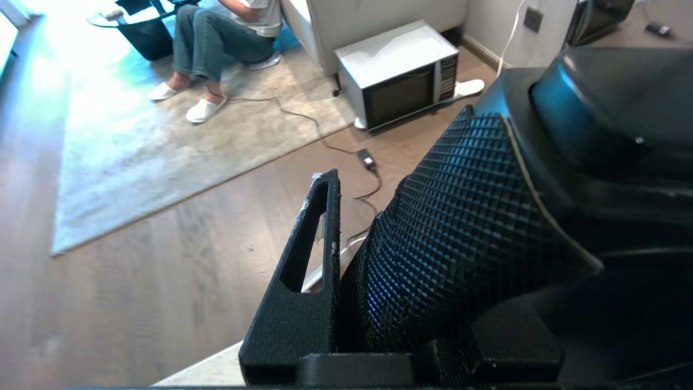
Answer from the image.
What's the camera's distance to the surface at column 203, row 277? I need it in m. around 1.459 m
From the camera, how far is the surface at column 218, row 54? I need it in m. around 1.970 m
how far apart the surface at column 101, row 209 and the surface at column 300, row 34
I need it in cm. around 142.9 cm
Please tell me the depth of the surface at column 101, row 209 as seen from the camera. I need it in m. around 1.773 m
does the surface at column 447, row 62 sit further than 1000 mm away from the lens yes
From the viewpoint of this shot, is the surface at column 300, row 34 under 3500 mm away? yes
